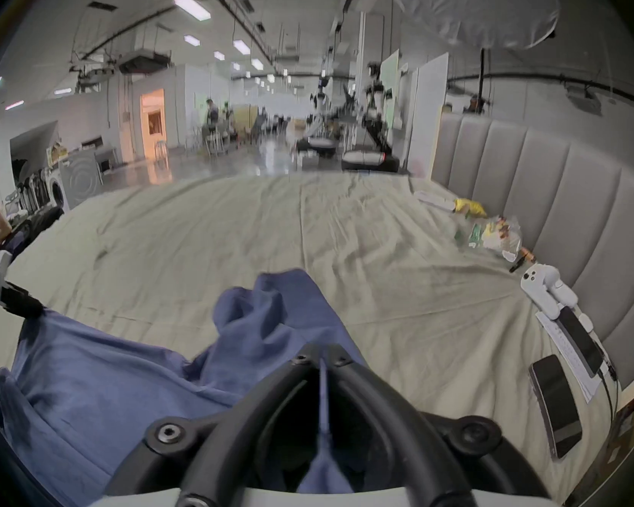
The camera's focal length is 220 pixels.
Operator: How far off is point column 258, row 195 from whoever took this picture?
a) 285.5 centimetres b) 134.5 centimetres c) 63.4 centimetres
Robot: c)
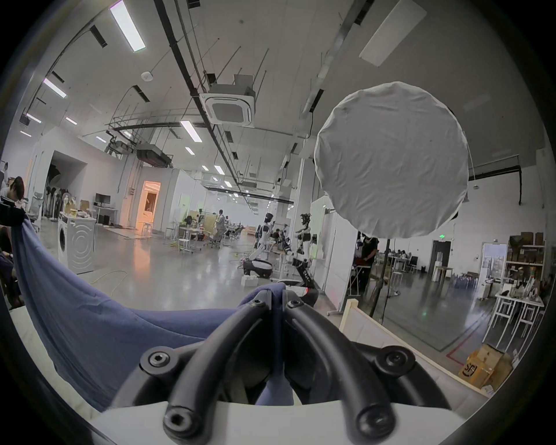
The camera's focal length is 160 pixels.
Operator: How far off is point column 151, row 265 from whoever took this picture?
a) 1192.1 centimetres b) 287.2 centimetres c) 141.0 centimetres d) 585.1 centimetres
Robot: b)
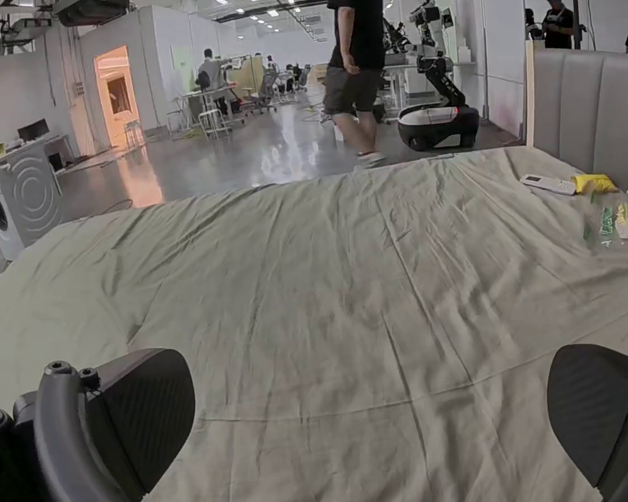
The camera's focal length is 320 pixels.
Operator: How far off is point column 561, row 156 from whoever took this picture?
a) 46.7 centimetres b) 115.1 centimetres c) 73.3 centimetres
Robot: c)
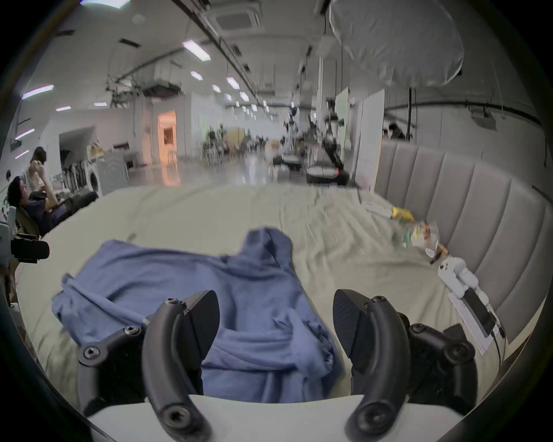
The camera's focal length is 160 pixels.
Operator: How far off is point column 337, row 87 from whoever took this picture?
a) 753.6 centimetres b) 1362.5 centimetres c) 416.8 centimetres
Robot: c)
